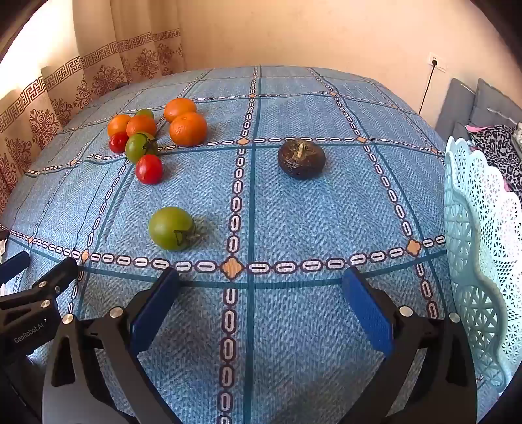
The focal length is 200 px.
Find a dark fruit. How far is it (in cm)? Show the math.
Pixel: (301, 159)
Edge pixels: (277, 153), (324, 165)
Size in pixels = √((324 - 277)² + (165 - 153)²) = 49 px
Real size ≈ 3.7 cm
Distance from the camera = focal length × real size / size in pixels = 200 × 3.7 / 49 = 15.1 cm
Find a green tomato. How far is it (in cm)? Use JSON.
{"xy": [171, 225], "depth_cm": 10.8}
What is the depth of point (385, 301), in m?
0.070
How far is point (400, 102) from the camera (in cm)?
28.1
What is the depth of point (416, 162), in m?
0.163
